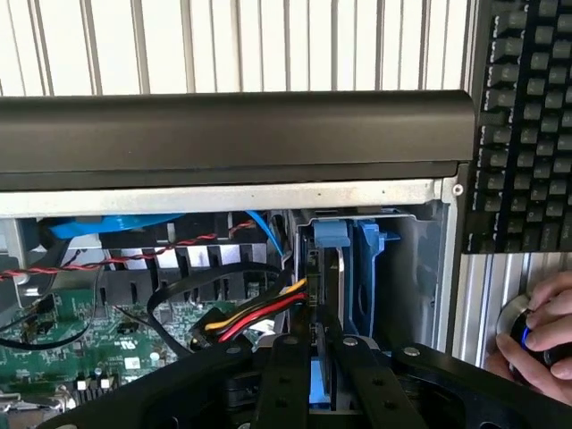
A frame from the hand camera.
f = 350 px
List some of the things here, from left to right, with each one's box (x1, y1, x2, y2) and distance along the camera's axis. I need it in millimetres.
- green circuit board: [0, 290, 234, 394], 326 mm
- blue plastic drive bracket: [349, 220, 399, 336], 193 mm
- black keyboard: [465, 0, 572, 253], 299 mm

